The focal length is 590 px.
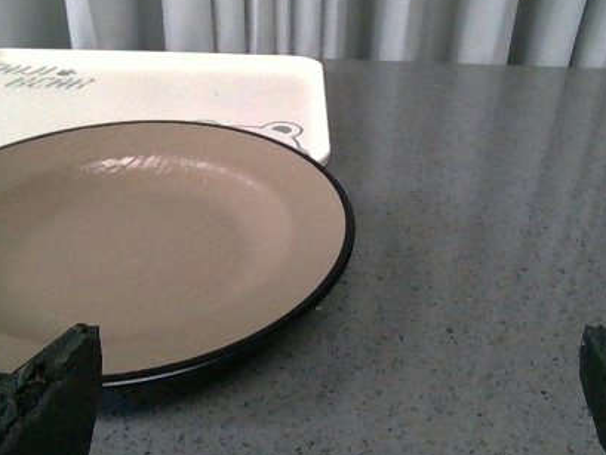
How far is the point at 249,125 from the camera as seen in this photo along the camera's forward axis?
505 millimetres

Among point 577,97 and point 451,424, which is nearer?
point 451,424

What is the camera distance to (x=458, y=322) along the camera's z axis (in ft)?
0.989

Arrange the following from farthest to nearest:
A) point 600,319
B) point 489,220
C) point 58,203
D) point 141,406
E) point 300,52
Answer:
1. point 300,52
2. point 489,220
3. point 58,203
4. point 600,319
5. point 141,406

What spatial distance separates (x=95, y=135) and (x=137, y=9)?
15.54 inches

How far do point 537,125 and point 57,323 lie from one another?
17.52 inches

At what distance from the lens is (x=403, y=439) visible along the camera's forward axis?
23.9cm

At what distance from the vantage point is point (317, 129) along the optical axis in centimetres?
48.3

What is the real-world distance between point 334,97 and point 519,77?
22.4 cm

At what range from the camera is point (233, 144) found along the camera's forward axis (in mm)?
360

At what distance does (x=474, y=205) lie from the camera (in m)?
0.407

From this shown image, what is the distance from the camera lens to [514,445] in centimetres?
23.9

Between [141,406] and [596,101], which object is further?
[596,101]

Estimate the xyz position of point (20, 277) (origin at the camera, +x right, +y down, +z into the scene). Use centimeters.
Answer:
(-14.3, 2.5, 29.2)

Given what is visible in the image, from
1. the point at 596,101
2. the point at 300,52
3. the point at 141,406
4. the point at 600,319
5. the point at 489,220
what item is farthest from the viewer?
the point at 300,52

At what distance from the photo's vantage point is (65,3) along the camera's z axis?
685mm

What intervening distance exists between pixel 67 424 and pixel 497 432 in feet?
0.660

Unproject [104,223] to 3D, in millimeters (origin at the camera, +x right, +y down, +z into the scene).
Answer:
(-113, -3, 330)

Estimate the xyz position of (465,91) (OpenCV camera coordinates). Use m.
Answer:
(0.168, -0.141, 0.612)

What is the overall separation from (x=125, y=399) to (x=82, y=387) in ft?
0.555

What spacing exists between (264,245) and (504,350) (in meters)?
0.127

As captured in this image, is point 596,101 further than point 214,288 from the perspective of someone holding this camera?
Yes

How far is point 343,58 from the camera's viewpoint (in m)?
0.698
